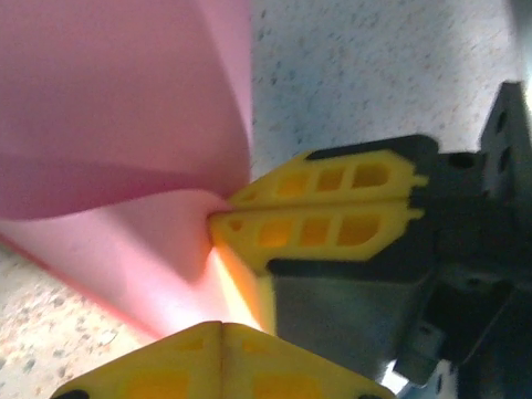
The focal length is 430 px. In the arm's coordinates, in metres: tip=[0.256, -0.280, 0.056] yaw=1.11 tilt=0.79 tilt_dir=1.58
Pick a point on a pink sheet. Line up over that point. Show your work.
Pink sheet: pixel (66, 63)
Going straight down, the gripper lands at: (126, 292)
Gap right in the image ≈ -0.015 m
Gap up in the image ≈ 0.063 m
Image right, in the arm's axes = (cos(yaw), sin(yaw)) = (cos(1.11), sin(1.11)) = (0.445, 0.896)
Image up, in the arm's axes = (-sin(yaw), cos(yaw)) = (-0.896, 0.445)
Move = gap right × image right + gap up × image up = -0.015 × (0.445, 0.896) + 0.063 × (-0.896, 0.445) = (-0.063, 0.015) m
Goal = tip + move = (0.256, -0.280) + (-0.063, 0.015) = (0.193, -0.265) m
Distance to move = √((-0.063)² + 0.015²) = 0.065 m
Already lined up (within 0.02 m)? 0.065 ≥ 0.02, so no
